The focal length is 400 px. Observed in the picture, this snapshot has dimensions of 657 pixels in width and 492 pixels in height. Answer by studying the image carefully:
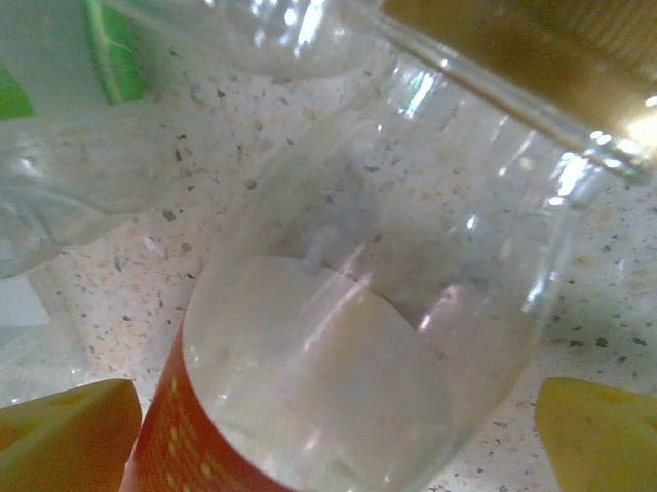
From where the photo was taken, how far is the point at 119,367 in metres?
0.147

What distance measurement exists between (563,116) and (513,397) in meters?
0.075

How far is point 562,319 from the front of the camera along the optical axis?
9.7cm

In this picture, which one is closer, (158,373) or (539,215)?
(539,215)

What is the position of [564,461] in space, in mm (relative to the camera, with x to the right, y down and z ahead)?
(50, 45, 85)

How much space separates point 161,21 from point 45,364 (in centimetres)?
13.7

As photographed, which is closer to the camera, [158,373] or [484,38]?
[484,38]

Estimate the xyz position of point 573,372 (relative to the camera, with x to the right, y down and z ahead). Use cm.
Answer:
(6.3, 3.2, 10.3)

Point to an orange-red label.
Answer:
(195, 443)

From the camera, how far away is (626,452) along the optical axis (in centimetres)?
6.7

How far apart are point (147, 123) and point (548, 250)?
102 millimetres

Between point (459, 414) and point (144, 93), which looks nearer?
point (144, 93)

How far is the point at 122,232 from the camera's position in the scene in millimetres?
119

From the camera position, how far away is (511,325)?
10.1 centimetres

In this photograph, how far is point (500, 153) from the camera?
0.277 ft

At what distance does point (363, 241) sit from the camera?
10.1cm

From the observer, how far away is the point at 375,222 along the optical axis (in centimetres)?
9.8

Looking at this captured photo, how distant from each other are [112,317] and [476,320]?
117 millimetres
